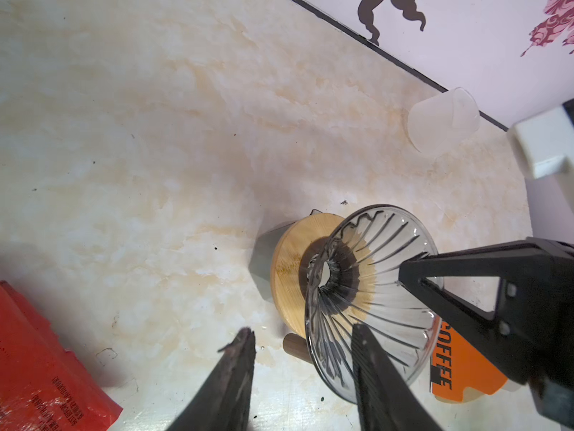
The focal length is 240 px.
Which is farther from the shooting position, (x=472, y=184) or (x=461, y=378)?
(x=472, y=184)

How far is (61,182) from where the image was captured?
234mm

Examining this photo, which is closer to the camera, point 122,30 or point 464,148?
point 122,30

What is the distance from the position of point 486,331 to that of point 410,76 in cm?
48.4

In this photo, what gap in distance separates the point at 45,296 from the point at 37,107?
16.0cm

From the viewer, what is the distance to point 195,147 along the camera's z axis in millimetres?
284

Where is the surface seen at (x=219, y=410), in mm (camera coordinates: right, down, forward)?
(-16, 44, 61)

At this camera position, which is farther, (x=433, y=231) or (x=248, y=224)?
(x=433, y=231)

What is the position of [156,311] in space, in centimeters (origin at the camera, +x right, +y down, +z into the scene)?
(-12.6, 8.7, 24.7)

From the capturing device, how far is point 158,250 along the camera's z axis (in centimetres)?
25.5

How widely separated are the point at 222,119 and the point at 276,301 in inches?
8.66

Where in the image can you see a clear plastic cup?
(442,120)

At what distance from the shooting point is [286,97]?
1.121 ft

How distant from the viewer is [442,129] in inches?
14.94

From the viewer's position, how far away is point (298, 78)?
1.167ft

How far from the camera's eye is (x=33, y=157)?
0.23 m

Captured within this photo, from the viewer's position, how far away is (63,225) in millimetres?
230

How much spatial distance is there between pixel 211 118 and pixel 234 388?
285 millimetres

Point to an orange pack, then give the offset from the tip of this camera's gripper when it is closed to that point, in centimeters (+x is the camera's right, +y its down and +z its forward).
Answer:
(452, 369), offset (23.8, 16.3, 24.8)
